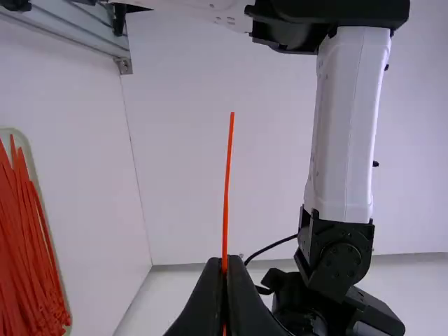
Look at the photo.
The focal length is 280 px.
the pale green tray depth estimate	41.7 cm.
